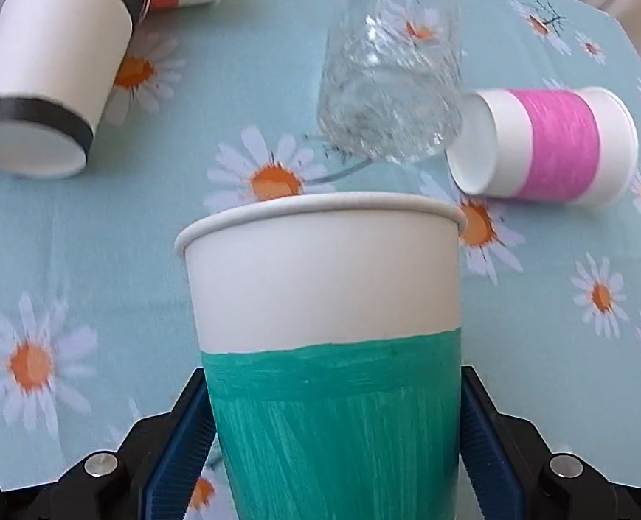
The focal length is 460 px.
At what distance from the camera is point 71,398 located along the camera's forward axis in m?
0.154

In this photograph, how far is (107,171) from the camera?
18.8cm

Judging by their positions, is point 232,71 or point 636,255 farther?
point 636,255

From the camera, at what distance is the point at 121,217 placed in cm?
18.3

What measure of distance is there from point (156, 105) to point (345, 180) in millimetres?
101

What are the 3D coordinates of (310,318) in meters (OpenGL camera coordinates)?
(-0.002, -0.011, -0.083)

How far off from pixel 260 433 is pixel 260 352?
0.017 metres

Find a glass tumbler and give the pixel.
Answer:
(394,65)

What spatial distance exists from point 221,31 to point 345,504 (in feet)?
0.793

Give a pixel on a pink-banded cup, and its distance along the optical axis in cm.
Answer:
(549, 142), 19.6 cm

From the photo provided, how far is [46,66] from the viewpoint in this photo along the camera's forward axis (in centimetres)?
13.7

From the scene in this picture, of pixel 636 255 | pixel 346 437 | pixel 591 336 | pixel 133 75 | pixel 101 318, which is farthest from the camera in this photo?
pixel 636 255

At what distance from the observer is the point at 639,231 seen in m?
0.282

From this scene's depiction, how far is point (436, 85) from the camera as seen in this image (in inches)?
7.21

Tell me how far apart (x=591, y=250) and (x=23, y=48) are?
32.3cm

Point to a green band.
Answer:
(335, 396)

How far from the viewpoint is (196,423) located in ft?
0.320

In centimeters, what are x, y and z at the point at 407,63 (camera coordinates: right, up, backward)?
(3.7, 8.4, -18.0)

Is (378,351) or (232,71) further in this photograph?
(232,71)

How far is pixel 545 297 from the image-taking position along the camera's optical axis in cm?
23.3

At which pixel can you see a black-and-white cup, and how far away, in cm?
(47, 57), 13.8 cm
